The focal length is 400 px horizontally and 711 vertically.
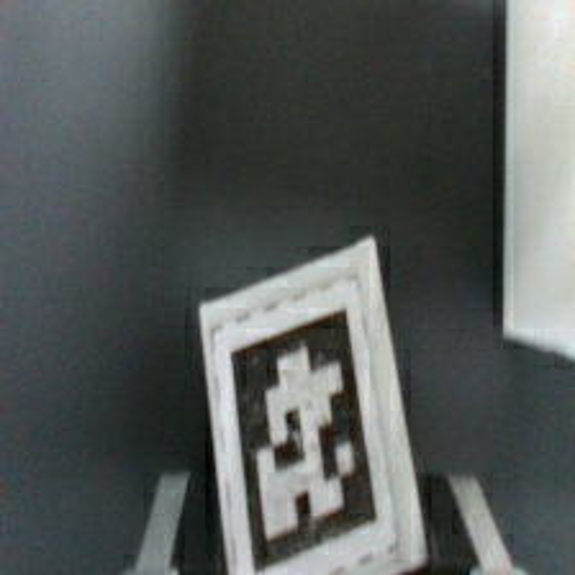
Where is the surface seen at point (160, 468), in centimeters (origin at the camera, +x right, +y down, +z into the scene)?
(-3.1, 2.5, 9.6)

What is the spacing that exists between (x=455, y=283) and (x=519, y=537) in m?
0.04

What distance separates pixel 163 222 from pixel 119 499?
3.8 cm

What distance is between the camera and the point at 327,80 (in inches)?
4.40

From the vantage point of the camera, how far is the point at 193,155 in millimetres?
104

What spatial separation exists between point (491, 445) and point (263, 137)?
0.246ft

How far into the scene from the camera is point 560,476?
0.11 m

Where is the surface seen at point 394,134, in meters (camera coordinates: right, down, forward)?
(0.028, -0.023, 0.113)

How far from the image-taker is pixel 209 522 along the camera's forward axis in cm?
9.5

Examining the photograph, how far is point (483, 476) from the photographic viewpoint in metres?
0.10

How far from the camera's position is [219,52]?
0.11m

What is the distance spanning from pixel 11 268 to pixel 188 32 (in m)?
0.05

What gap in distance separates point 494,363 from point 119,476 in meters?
0.10

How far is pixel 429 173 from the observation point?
113 millimetres

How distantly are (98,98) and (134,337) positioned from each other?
0.117 feet

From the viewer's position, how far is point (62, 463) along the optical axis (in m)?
0.09

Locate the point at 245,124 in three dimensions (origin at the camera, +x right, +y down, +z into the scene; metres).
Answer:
(-0.012, -0.024, 0.107)

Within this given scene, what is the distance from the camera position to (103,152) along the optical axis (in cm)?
10.1
